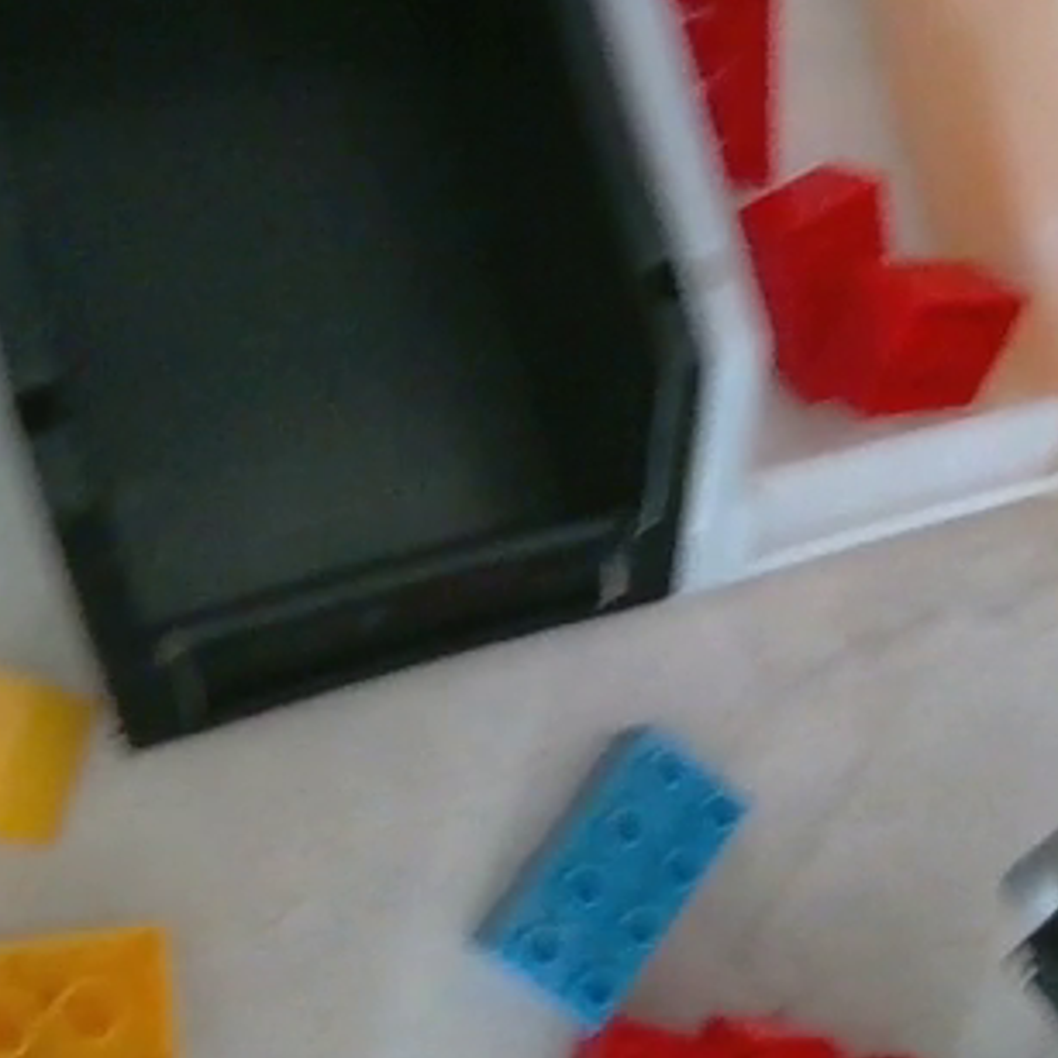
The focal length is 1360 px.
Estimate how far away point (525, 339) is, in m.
0.31
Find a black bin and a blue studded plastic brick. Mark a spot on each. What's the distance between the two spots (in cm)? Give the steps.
Black bin: pixel (342, 318), depth ~ 30.6 cm
Blue studded plastic brick: pixel (580, 921), depth ~ 29.8 cm
Gap across the image ~ 14.5 cm
Depth gap = 30.6 - 29.8 = 0.8 cm
Distance = sqrt(gap across the image**2 + depth gap**2) = sqrt(14.5**2 + 0.8**2) = 14.5 cm
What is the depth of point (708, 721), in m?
0.33
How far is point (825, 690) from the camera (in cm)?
34.5
